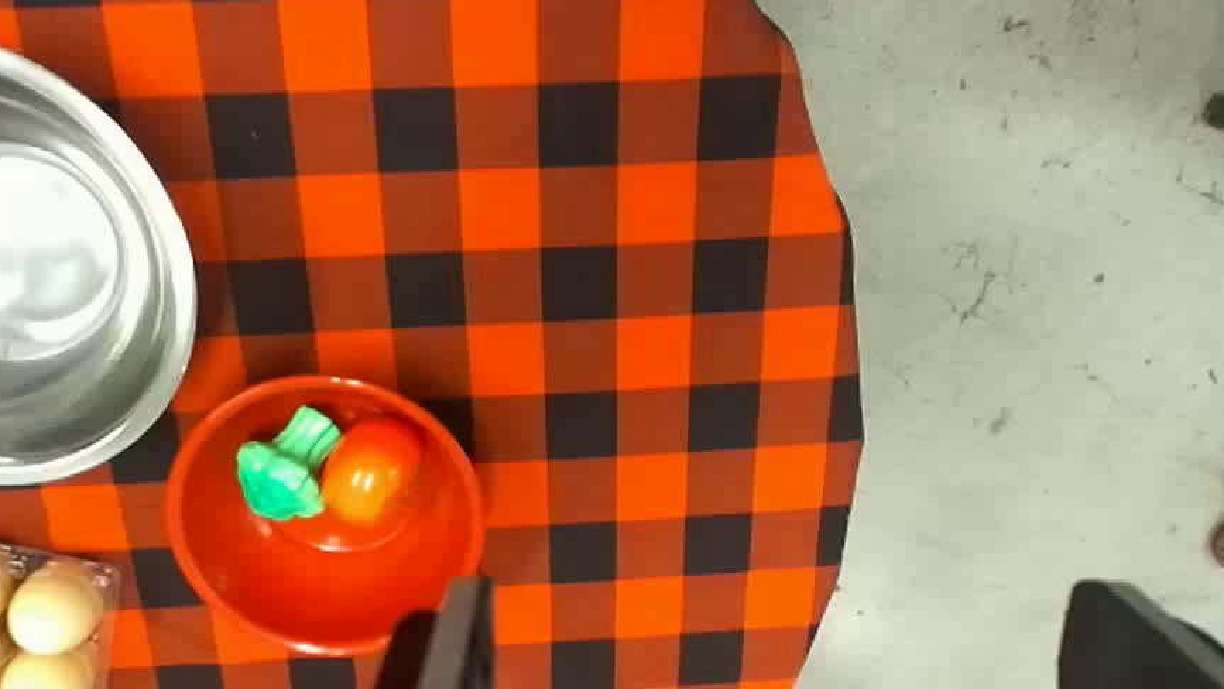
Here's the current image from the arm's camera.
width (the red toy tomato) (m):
0.042
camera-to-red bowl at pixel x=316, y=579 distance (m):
0.603
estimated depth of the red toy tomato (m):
0.531
